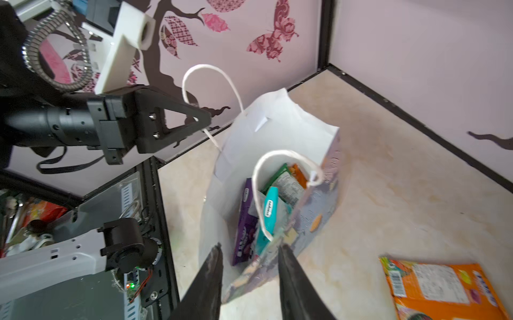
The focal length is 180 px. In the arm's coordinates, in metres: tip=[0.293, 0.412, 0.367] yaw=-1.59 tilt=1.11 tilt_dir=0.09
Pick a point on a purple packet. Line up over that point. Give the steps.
Purple packet: pixel (248, 218)
Spot straight below the gripper: (285, 282)
Error right in the picture ≈ -0.038 m
Error up in the picture ≈ 0.075 m
Picture right, in the arm's axes = (cos(yaw), sin(yaw)) = (cos(-1.59), sin(-1.59)) = (-0.019, -1.000)
Picture up, in the arm's axes = (-sin(yaw), cos(yaw)) = (1.000, -0.019)
Move = error right * picture right + error up * picture up = -0.038 * (-0.019, -1.000) + 0.075 * (1.000, -0.019) = (0.076, 0.037) m
Goal = tip + move = (0.293, 0.412) + (0.076, 0.037) = (0.369, 0.449) m
Distance to move = sqrt(0.076^2 + 0.037^2) = 0.085 m
Already lined up (within 0.02 m)? 0.085 >= 0.02, so no
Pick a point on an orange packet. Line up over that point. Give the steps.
Orange packet: pixel (435, 291)
Spot straight below the gripper: (285, 282)
Error right in the picture ≈ 0.241 m
Error up in the picture ≈ -0.017 m
Picture right, in the arm's axes = (cos(yaw), sin(yaw)) = (cos(-1.59), sin(-1.59)) = (-0.019, -1.000)
Picture up, in the arm's axes = (-sin(yaw), cos(yaw)) = (1.000, -0.019)
Move = error right * picture right + error up * picture up = 0.241 * (-0.019, -1.000) + (-0.017) * (1.000, -0.019) = (-0.022, -0.241) m
Goal = tip + move = (0.293, 0.412) + (-0.022, -0.241) = (0.271, 0.171) m
Distance to move = sqrt((-0.022)^2 + (-0.241)^2) = 0.242 m
Already lined up (within 0.02 m)? 0.242 >= 0.02, so no
